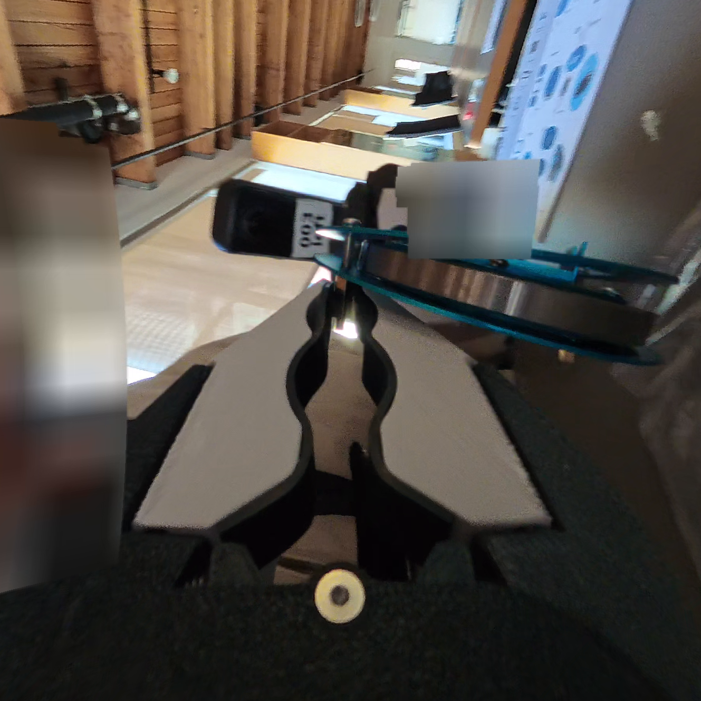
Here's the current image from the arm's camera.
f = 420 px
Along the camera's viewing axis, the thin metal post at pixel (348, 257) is 0.12 metres out.
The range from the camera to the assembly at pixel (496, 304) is 0.11 metres.
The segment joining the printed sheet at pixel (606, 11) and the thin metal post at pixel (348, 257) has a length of 0.35 metres.
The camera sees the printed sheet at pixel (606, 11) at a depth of 0.31 metres.
